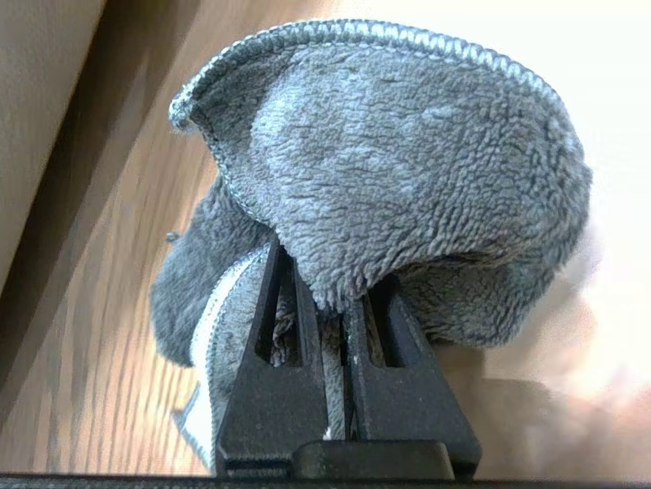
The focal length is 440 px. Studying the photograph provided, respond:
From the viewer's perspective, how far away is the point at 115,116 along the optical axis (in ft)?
0.675

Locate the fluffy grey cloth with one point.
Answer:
(395, 156)

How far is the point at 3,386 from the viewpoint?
0.853 ft

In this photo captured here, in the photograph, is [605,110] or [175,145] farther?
[175,145]

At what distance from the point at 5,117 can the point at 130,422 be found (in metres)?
0.156

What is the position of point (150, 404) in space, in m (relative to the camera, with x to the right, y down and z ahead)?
(-0.088, 0.081, 0.212)

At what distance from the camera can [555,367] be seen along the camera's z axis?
14.3 centimetres

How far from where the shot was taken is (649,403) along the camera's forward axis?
13.4 centimetres

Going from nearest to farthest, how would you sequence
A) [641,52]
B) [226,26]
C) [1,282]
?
[641,52] < [226,26] < [1,282]

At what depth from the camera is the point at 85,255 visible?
22.2 centimetres

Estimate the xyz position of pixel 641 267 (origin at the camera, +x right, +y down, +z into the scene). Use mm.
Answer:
(90, 7, 133)

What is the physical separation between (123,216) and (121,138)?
0.038m

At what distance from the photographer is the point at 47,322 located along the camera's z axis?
0.238 metres

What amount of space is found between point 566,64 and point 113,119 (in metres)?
0.189

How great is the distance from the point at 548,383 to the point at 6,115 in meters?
0.222

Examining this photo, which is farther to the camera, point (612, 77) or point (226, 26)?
point (226, 26)

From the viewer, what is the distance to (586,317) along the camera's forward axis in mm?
139

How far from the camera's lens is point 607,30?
0.131 meters
